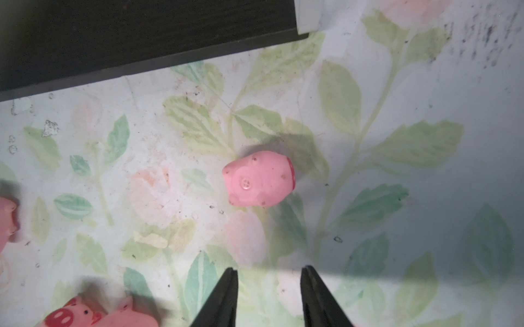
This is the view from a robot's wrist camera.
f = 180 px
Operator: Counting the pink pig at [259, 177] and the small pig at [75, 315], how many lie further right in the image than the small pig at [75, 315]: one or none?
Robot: one
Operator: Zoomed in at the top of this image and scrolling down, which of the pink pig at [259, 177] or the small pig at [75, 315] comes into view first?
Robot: the pink pig
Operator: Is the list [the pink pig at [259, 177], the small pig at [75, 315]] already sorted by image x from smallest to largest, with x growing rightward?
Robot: no
